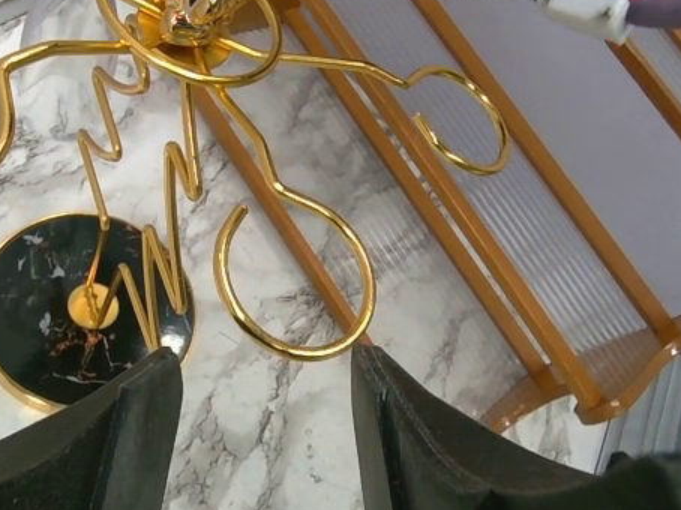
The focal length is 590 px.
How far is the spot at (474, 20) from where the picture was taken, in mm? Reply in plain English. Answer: The spot at (474, 20) has a depth from the camera of 543 mm.
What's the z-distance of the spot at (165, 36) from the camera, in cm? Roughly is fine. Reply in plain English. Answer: The range from the camera to the spot at (165, 36) is 19 cm.
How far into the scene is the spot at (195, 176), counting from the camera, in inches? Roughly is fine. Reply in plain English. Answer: The spot at (195, 176) appears at a camera distance of 9 in.
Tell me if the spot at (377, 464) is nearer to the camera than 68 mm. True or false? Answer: False
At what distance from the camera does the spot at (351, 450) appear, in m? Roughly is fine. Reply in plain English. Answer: Relative to the camera, the spot at (351, 450) sits at a depth of 0.48 m.
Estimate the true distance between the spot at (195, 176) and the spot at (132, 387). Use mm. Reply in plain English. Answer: The distance separating the spot at (195, 176) and the spot at (132, 387) is roughly 140 mm.
